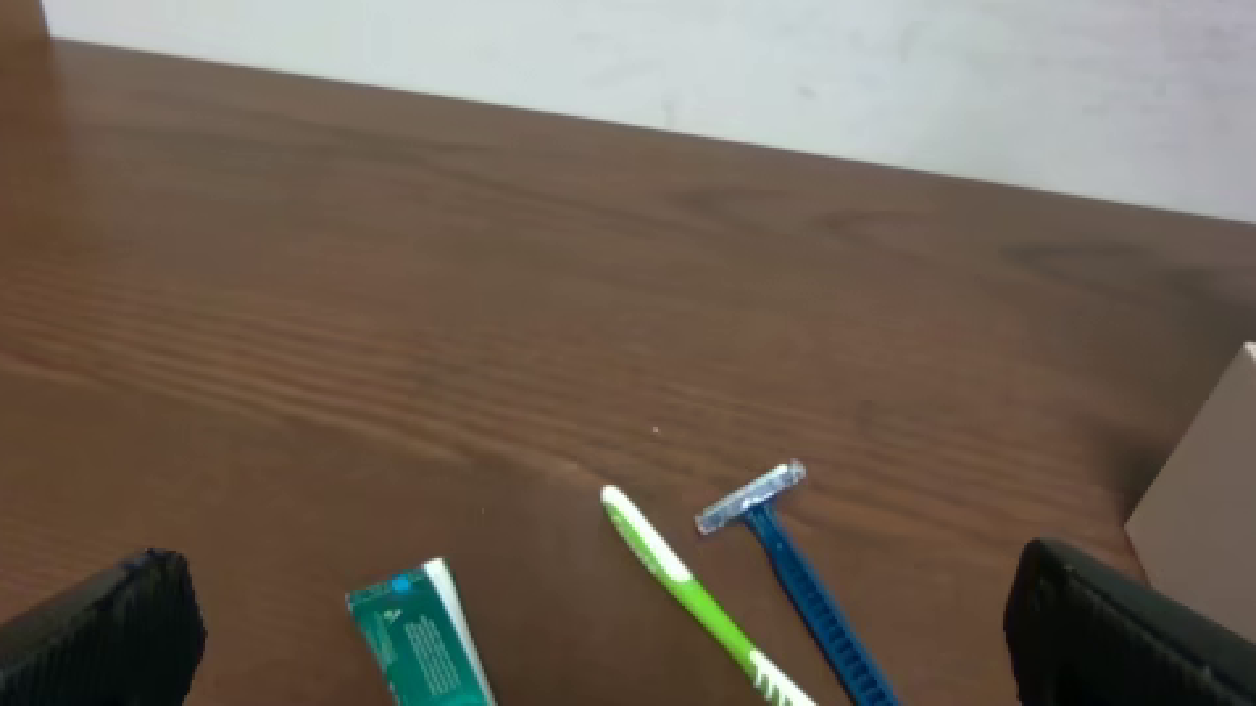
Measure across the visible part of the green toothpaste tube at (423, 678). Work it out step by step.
Physical size ≈ 2.6 cm
Endpoints: (393, 690), (479, 656)
Size in the image = √((479 - 393)² + (690 - 656)²) = 92 px
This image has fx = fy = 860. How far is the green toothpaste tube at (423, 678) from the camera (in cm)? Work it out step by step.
Distance = focal length × physical size / size in the image = 860 × 2.6 / 92 = 24.3 cm
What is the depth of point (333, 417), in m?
0.348
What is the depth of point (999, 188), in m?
0.584
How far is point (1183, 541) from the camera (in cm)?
29.3
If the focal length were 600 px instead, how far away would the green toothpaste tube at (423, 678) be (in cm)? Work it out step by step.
Distance = focal length × physical size / size in the image = 600 × 2.6 / 92 = 17.0 cm
